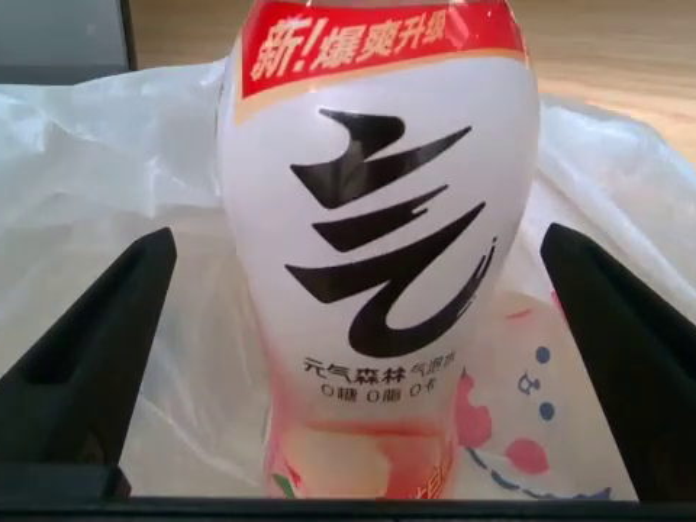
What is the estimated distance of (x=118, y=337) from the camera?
8.2cm

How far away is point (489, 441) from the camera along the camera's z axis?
191mm

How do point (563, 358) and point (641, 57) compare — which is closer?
point (563, 358)

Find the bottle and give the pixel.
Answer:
(382,276)

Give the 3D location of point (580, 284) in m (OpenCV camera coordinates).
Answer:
(0.051, 0.005, 0.105)

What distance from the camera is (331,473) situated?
114 millimetres

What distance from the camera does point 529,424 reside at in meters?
0.193

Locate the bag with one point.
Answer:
(25, 248)

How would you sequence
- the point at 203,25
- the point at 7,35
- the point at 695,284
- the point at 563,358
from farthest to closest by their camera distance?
1. the point at 203,25
2. the point at 7,35
3. the point at 563,358
4. the point at 695,284

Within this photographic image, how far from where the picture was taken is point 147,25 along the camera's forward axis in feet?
1.172

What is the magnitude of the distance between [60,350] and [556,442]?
178 mm

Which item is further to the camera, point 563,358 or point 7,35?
point 7,35

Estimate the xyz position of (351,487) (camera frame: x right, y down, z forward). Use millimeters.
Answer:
(1, 55, 113)

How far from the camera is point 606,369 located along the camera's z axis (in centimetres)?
9.5

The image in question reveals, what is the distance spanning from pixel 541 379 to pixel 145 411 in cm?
15.9

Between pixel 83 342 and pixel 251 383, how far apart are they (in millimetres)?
135

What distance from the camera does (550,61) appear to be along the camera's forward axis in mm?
329

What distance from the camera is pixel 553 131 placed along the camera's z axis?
0.162m

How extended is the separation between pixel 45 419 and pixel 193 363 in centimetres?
13.6
